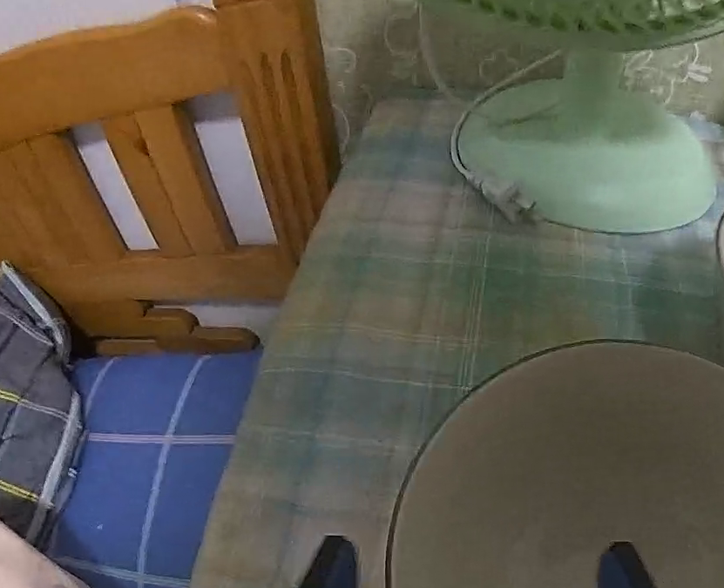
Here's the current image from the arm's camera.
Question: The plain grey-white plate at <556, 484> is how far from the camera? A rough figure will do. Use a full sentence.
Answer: In this image, the depth of the plain grey-white plate at <556, 484> is roughly 14 cm.

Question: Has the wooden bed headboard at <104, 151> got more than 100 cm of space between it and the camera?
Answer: nope

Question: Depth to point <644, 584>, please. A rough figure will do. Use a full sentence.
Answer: From the lens, point <644, 584> is about 7 cm away.

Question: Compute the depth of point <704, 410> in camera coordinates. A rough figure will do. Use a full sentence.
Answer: Point <704, 410> appears at a camera distance of 13 cm.

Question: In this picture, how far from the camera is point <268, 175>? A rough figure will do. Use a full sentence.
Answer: From where the picture was taken, point <268, 175> is about 49 cm away.

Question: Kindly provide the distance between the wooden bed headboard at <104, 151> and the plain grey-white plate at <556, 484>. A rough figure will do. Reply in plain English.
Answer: Straight-line distance, the wooden bed headboard at <104, 151> to the plain grey-white plate at <556, 484>: 57 cm.

